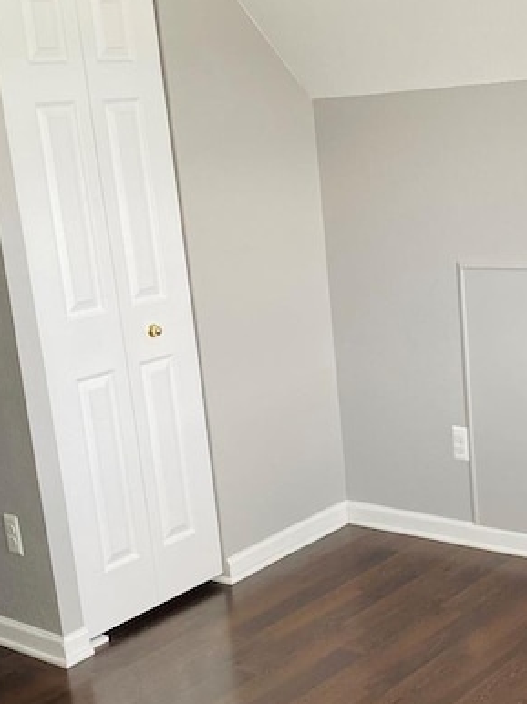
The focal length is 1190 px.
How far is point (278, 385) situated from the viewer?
4011 mm

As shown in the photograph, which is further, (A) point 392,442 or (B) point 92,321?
(A) point 392,442

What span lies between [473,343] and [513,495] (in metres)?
0.51

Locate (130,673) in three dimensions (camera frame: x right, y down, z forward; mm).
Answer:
(-367, 892, 3287)

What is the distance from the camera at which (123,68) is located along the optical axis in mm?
3474

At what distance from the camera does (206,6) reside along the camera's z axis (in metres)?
3.70

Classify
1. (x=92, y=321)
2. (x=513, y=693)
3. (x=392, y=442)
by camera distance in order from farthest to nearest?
(x=392, y=442) → (x=92, y=321) → (x=513, y=693)

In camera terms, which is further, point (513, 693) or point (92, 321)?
point (92, 321)

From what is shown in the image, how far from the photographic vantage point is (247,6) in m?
3.79

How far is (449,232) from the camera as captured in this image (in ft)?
12.5

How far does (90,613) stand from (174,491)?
0.45m

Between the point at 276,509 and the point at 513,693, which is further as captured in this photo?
the point at 276,509

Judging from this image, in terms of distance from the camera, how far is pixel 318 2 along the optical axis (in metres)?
3.62

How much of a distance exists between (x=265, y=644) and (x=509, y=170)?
1.60 metres

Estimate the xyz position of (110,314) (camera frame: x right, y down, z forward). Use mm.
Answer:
(-436, -105, 3474)

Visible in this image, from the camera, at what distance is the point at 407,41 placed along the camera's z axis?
3598 mm

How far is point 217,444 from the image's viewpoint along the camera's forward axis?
12.5 feet

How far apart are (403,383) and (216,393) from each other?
68 centimetres

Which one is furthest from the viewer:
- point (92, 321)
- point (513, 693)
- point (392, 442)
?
point (392, 442)

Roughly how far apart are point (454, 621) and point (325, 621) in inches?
15.3

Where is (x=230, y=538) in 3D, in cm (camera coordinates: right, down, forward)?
(-11, 61, 385)

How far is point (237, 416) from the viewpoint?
12.7 feet

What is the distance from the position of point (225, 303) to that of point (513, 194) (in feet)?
3.16
